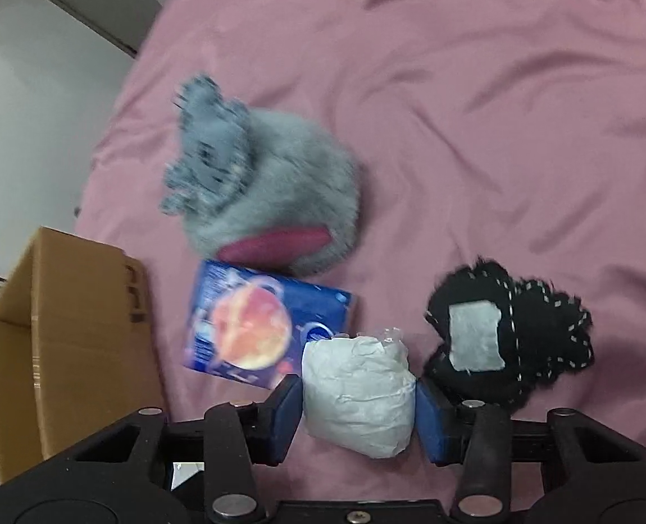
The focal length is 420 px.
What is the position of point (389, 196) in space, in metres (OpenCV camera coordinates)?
(0.030, -0.030, 0.188)

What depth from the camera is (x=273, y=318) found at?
0.557 feet

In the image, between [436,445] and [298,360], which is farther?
[298,360]

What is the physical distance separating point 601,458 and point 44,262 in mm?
282

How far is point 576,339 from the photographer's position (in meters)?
0.110

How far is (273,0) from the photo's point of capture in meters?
0.318

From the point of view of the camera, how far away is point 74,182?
1.197 metres

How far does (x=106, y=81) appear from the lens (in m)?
1.259

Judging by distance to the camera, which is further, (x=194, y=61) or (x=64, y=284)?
(x=194, y=61)

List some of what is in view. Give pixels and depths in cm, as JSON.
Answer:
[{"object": "box", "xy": [67, 341], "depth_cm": 20.9}, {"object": "grey plush", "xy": [269, 195], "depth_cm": 16.3}, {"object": "black plush", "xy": [510, 335], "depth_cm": 12.1}, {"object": "tissue pack", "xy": [258, 324], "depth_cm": 17.0}]

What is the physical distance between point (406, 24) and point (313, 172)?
12.8cm

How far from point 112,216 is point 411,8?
299 millimetres

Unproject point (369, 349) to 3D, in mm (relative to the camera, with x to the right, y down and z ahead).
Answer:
(14, 26, 125)

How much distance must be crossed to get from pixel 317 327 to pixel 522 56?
157 mm

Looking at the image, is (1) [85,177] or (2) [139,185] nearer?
(2) [139,185]

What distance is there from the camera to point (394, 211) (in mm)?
184

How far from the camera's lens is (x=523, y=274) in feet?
0.465

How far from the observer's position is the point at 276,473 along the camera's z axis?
0.620ft
